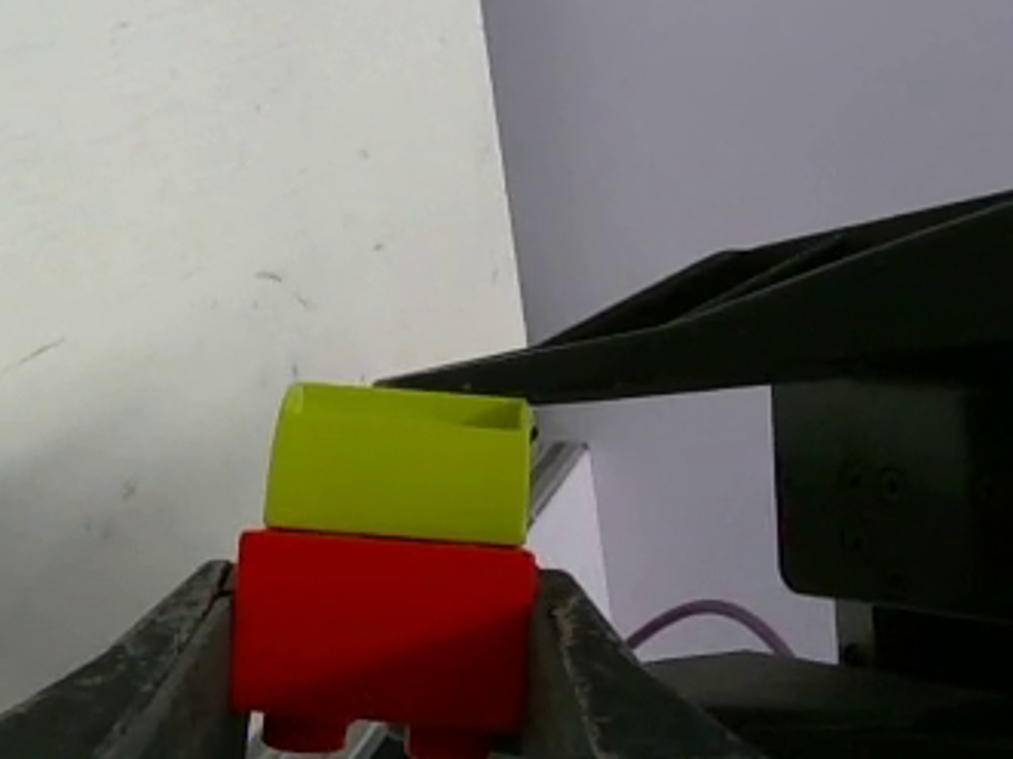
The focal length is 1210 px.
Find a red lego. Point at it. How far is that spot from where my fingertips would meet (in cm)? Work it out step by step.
Where the fingertips would meet: at (386, 593), depth ~ 14.9 cm
Red lego: at (402, 631), depth ~ 14.0 cm
Ahead = object depth - fingertip depth = 14.0 - 14.9 = -0.9 cm
Right of the fingertips ~ 0.2 cm
Down from the fingertips ~ 0.3 cm
Straight-line distance = sqrt(ahead**2 + right**2 + down**2) = sqrt((-0.9)**2 + 0.2**2 + 0.3**2) = 1.0 cm
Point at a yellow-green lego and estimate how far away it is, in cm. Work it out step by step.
Pixel: (387, 463)
Edge pixels: (275, 454), (531, 474)
Size in pixels = sqrt((531 - 275)**2 + (474 - 454)**2) = 257 px
Physical size ~ 3.1 cm
Distance = focal length * physical size / size in pixels = 1210 * 3.1 / 257 = 14.6 cm
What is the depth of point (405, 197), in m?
0.51
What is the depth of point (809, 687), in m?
0.17
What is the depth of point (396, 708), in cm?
13.9
